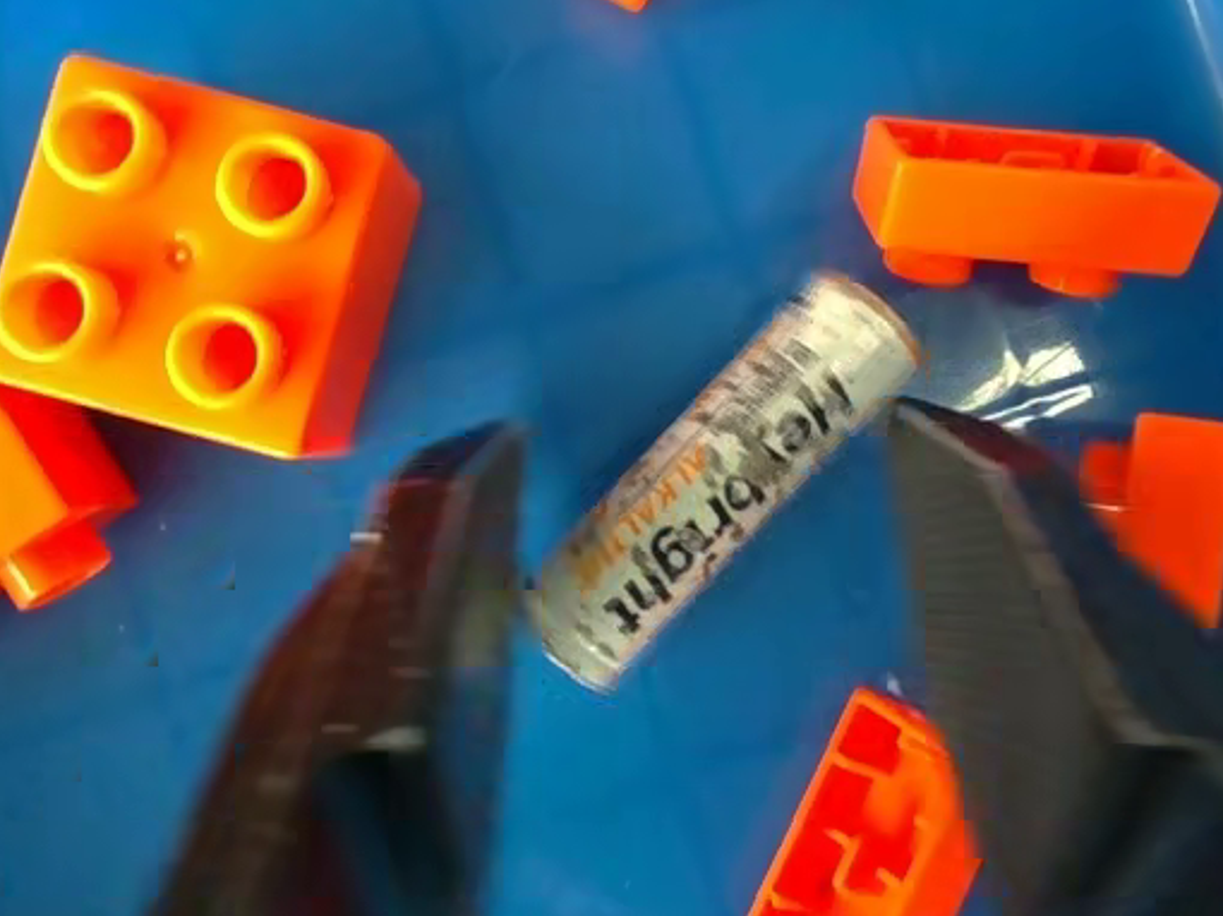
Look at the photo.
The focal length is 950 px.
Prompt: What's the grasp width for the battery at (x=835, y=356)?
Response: 1.3cm

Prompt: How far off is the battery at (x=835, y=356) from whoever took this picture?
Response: 8.9cm

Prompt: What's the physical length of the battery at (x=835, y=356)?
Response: 4.7cm

